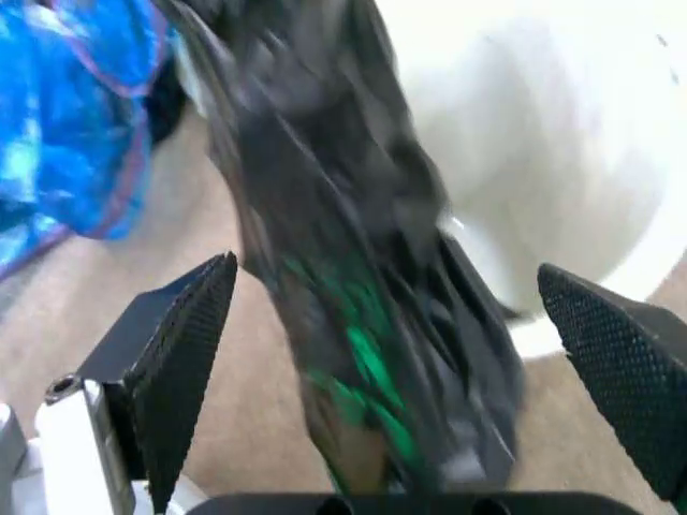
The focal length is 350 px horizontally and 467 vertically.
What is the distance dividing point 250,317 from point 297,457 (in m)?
0.160

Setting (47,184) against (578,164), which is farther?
(47,184)

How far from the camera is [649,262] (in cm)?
16.8

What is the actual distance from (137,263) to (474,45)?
53.8 centimetres

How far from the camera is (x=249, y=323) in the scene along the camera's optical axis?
49.3 cm

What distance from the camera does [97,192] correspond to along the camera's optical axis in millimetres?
541

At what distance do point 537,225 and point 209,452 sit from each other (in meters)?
0.430

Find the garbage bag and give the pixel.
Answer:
[354,267]

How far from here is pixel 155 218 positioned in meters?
0.591

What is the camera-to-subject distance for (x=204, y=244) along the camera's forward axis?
553 mm

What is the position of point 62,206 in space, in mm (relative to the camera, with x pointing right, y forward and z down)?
(-421, 527, -60)

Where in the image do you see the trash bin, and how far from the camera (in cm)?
(558, 138), 29.1 cm

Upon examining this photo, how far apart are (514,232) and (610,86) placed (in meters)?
0.151

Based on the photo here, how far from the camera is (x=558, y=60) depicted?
0.270 m

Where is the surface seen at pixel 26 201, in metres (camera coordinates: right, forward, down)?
(-0.481, 0.532, -0.067)

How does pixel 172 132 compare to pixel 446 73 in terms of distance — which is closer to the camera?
pixel 446 73

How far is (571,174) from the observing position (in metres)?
0.279

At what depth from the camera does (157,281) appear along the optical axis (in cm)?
54.6

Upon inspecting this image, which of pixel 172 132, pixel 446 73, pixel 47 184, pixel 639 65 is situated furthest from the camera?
pixel 172 132
